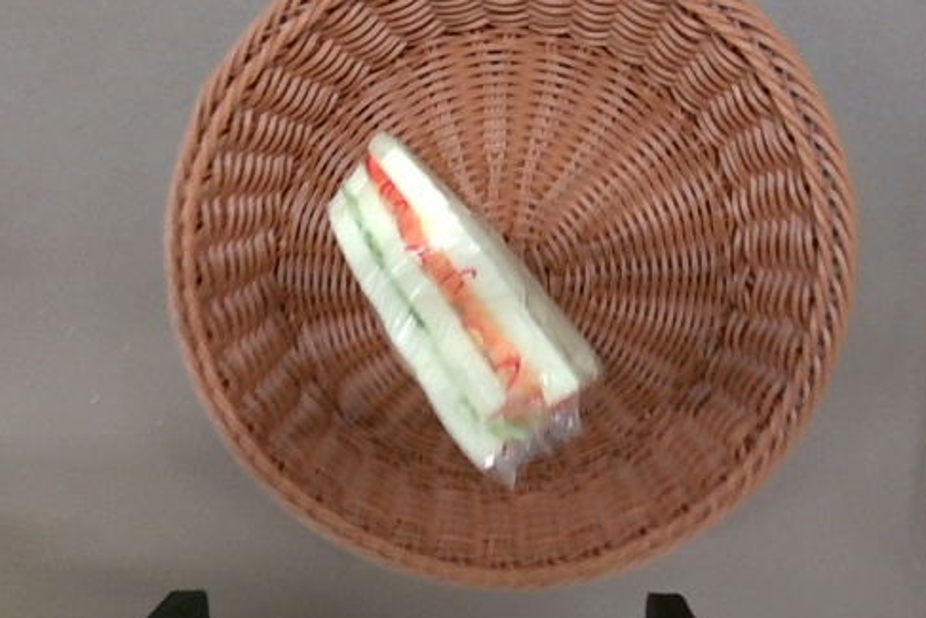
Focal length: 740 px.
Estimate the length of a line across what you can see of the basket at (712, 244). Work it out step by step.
Actual span ~ 28.4 cm
Edges: (168, 247), (852, 247)
Apparent span = 852 - 168 = 684 px
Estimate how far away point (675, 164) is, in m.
0.334
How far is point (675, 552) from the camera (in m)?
0.415
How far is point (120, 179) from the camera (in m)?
0.357
